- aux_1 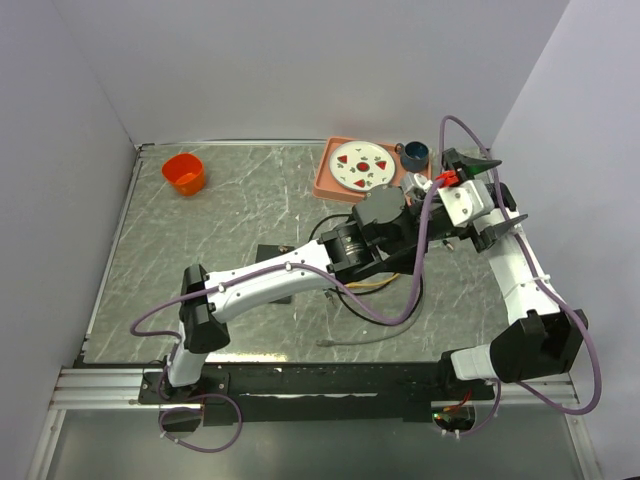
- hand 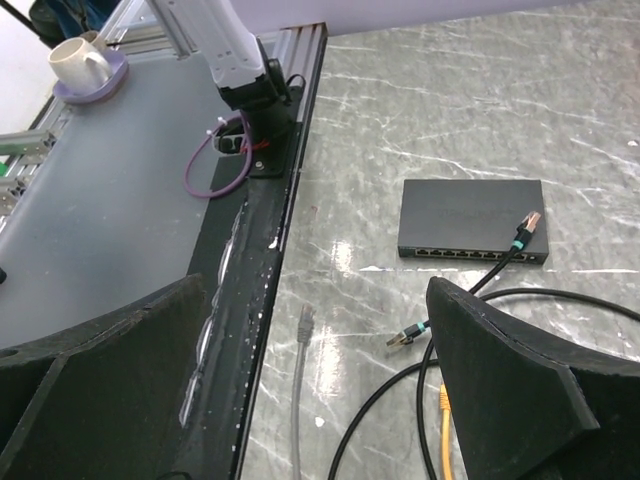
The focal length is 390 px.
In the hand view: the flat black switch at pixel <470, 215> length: 15.9 cm.
